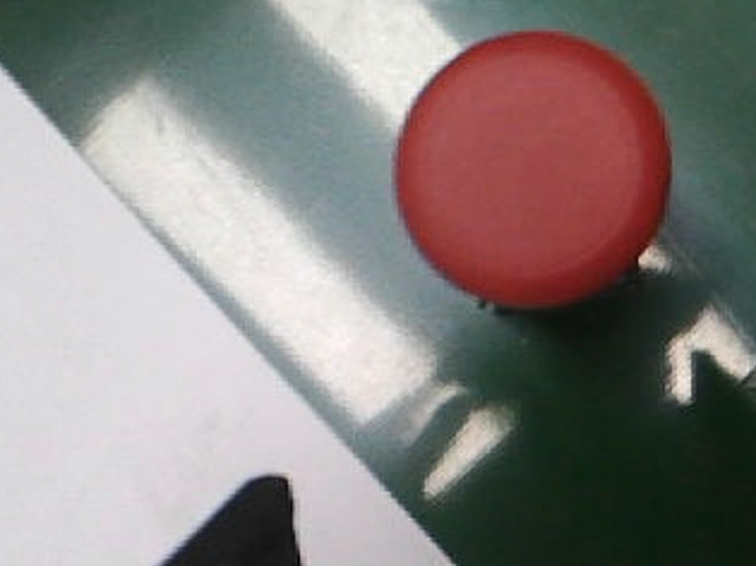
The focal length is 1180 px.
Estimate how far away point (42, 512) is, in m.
0.299
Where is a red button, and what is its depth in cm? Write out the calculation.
Position in the image: (531, 154)
Edges: (473, 292), (595, 47)
Apparent span = sqrt((595 - 473)^2 + (292 - 47)^2) = 274 px
Physical span ≈ 3.5 cm
Distance from the camera = focal length * physical span / apparent span = 1180 * 3.5 / 274 = 15.1 cm
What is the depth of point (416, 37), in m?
0.233
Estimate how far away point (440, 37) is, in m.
0.232
